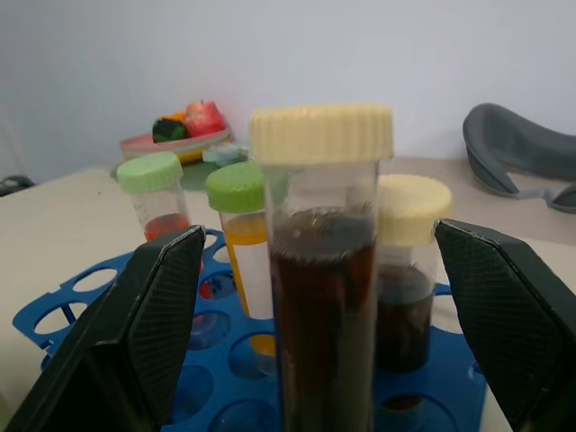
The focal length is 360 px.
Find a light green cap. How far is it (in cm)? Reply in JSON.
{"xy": [155, 171], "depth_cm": 19.1}
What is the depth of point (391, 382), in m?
0.136
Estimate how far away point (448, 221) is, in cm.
9.6
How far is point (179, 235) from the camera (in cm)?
8.8
